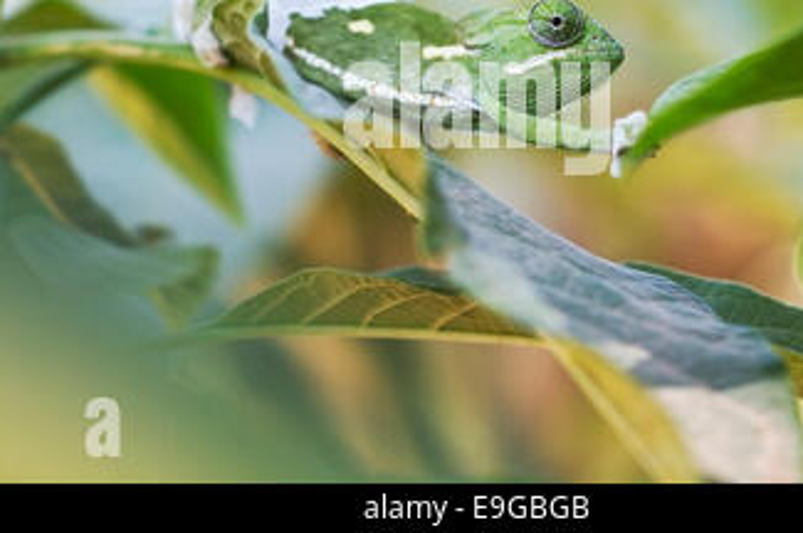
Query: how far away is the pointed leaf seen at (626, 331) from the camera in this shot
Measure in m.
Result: about 0.293 m
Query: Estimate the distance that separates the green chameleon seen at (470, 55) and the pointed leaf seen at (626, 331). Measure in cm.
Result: about 9.4 cm
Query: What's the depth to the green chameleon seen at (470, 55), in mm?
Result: about 371 mm
